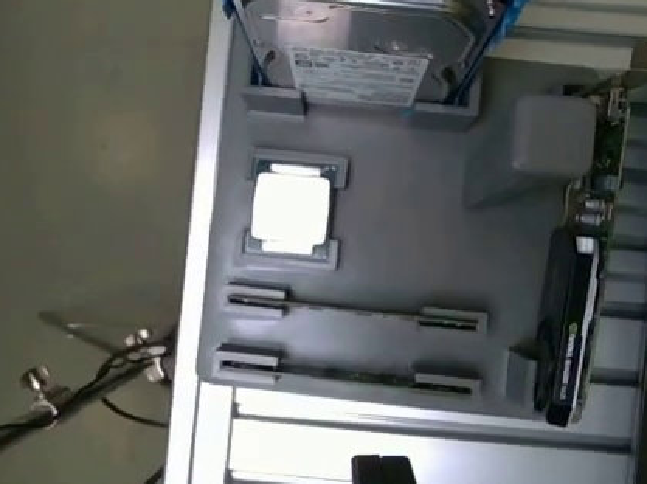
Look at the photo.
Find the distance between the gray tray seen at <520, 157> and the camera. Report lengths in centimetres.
approximately 21.7 centimetres
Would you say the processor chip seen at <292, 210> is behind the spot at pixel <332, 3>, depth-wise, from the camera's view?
yep
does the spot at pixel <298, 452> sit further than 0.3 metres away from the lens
yep
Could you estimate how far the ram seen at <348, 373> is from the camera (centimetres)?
approximately 34.8 centimetres
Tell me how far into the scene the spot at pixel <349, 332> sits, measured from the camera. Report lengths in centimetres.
approximately 35.1 centimetres
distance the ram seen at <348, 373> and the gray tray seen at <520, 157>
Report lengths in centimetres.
approximately 17.7 centimetres
